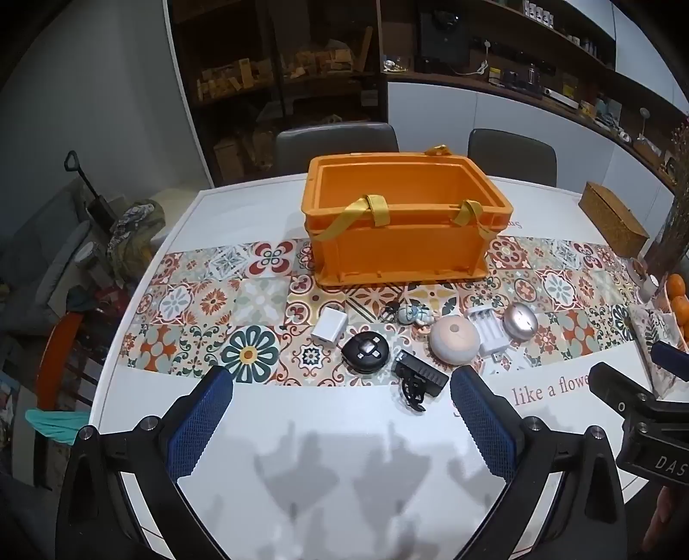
Operator: Judging from the image, how far is the white battery charger located at <489, 330> from the black clip-on light located at <420, 377>? Measure in mm. Use a full sentence.
Robot: From the white battery charger located at <489, 330> to the black clip-on light located at <420, 377> it is 142 millimeters.
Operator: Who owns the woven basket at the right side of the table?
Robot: I can't tell who owns the basket from this photo.
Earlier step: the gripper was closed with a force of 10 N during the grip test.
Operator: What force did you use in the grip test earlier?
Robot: 10 N
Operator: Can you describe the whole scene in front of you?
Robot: I'm looking at a white table with a colorful patterned tile design across it, holding a large plastic container and a group of small gadgets. Behind the table are chairs, a dark cabinet with shelves and a long curved counter. Dark gripper jaws with blue pads reach in from the bottom of the view.
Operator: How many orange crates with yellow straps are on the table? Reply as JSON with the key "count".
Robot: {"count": 1}
Operator: Pick the farther one: the empty orange crate located at <401, 241> or the black clip-on light located at <420, 377>. Use a full sentence.
Robot: Seen from the camera, of the empty orange crate located at <401, 241> and the black clip-on light located at <420, 377> the further one is the empty orange crate.
